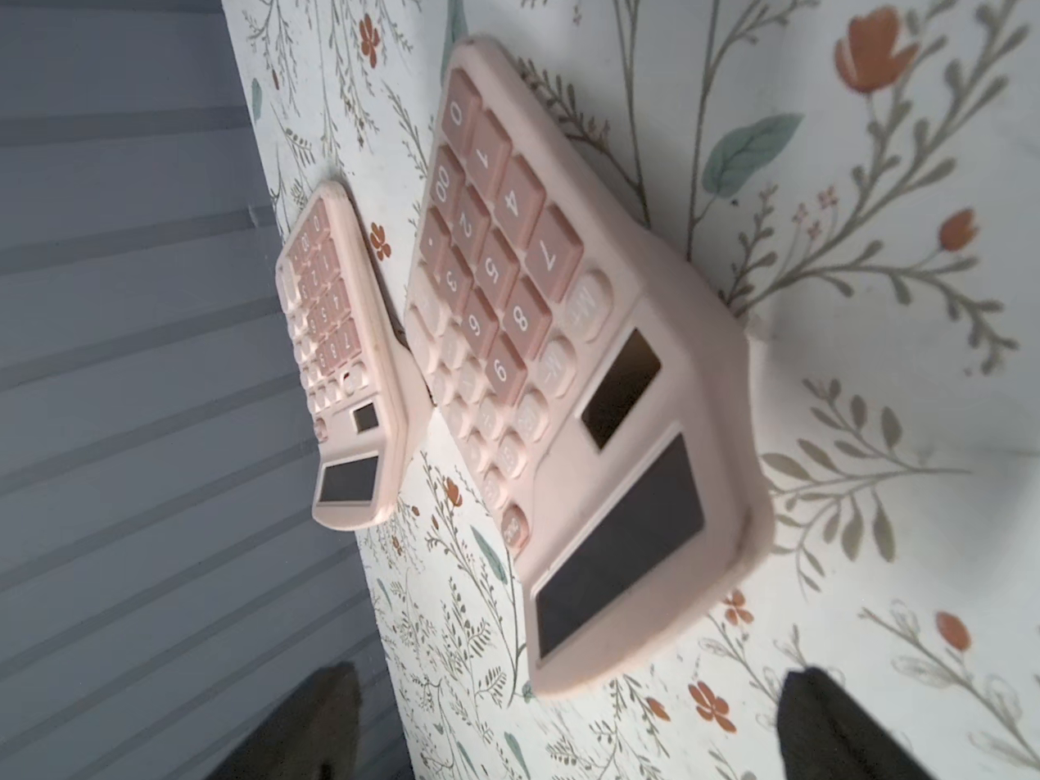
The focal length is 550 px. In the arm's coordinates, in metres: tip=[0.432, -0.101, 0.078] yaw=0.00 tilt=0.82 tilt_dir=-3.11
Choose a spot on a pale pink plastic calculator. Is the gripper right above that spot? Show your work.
Pale pink plastic calculator: pixel (579, 378)
Where the gripper would land: (663, 616)
Gap right in the picture ≈ -0.044 m
Gap up in the picture ≈ 0.026 m
Picture right, in the arm's axes = (cos(yaw), sin(yaw)) = (cos(0.00), sin(0.00)) = (1.000, 0.000)
Picture up, in the arm's axes = (-sin(yaw), cos(yaw)) = (0.000, 1.000)
Move = gap right · picture right + gap up · picture up = -0.044 · (1.000, 0.000) + 0.026 · (0.000, 1.000) = (-0.044, 0.026) m
Goal = tip + move = (0.432, -0.101) + (-0.044, 0.026) = (0.388, -0.075) m
Length of the move = √((-0.044)² + 0.026²) = 0.051 m
Lined up (within 0.02 m)? 0.051 ≥ 0.02, so no
